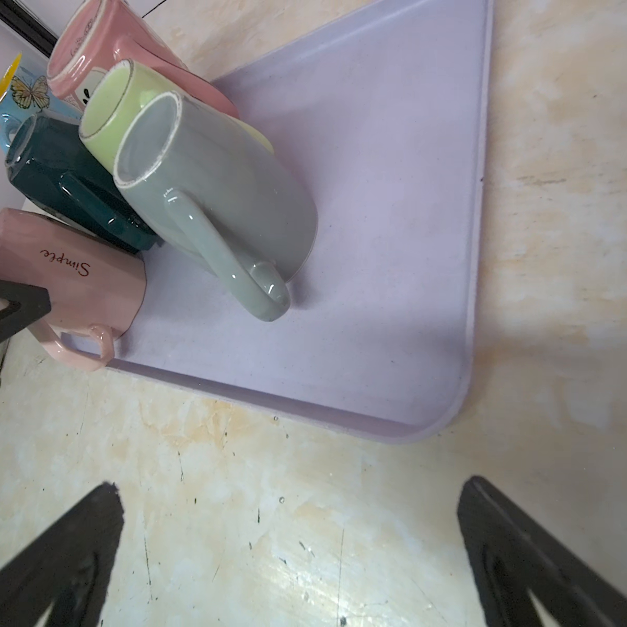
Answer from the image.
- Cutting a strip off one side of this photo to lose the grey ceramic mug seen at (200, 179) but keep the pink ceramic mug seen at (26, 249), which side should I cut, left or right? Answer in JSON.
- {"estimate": "right"}
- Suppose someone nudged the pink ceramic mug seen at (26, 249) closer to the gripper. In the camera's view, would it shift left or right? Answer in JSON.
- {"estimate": "right"}
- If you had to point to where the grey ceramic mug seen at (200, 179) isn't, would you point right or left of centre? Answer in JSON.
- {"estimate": "right"}
